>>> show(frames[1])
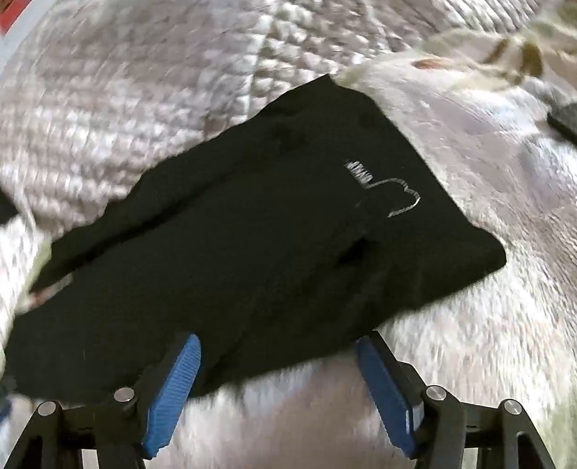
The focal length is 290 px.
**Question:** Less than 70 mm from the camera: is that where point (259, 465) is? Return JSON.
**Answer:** {"value": false}

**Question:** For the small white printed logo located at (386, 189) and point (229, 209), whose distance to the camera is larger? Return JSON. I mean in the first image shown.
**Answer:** {"value": "point (229, 209)"}

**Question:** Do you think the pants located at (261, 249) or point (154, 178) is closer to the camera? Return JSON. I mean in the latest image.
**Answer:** {"value": "pants located at (261, 249)"}

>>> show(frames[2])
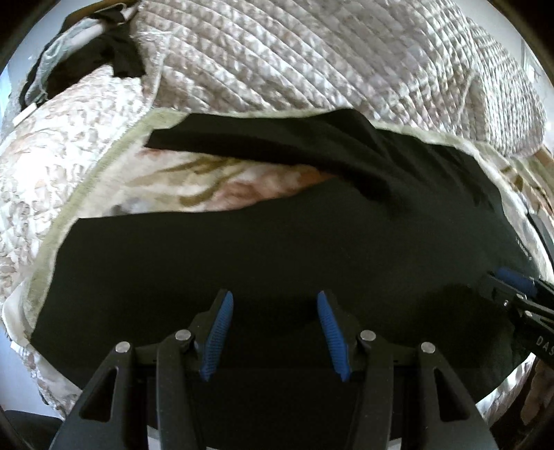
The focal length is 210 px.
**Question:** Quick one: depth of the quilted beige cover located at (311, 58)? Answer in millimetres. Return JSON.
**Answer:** {"value_mm": 328}

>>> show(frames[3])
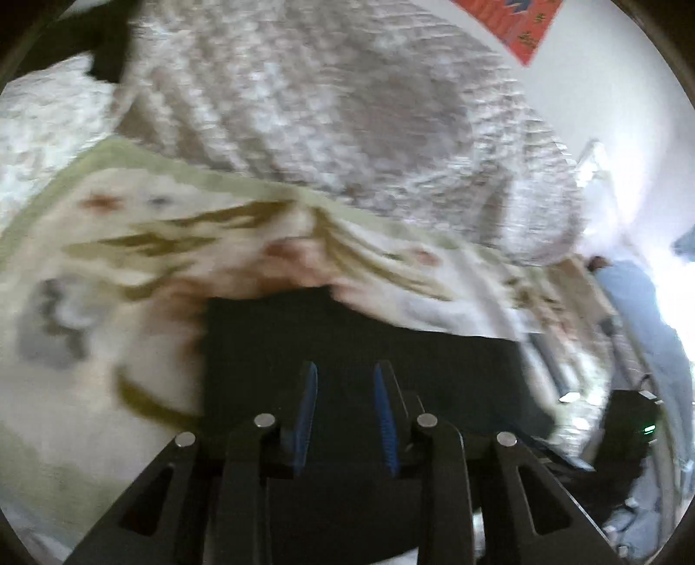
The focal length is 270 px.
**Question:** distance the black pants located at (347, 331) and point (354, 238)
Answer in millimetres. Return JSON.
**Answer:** {"value_mm": 198}

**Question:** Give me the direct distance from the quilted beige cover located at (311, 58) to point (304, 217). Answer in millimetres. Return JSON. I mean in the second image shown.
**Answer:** {"value_mm": 399}

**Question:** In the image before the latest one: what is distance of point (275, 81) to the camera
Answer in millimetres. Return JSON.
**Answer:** {"value_mm": 357}

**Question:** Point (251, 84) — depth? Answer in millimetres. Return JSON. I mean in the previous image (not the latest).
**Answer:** {"value_mm": 365}

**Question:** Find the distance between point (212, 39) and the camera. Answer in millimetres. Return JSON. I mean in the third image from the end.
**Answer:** {"value_mm": 345}

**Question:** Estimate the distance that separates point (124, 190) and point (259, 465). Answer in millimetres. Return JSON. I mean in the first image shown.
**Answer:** {"value_mm": 512}

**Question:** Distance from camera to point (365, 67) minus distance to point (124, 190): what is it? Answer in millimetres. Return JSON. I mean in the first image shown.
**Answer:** {"value_mm": -147}

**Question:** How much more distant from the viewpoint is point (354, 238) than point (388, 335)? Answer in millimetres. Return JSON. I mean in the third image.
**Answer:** {"value_mm": 134}

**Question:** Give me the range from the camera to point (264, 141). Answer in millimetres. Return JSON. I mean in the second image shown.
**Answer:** {"value_mm": 241}

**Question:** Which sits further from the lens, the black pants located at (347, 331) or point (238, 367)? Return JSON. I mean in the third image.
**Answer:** {"value": "black pants located at (347, 331)"}

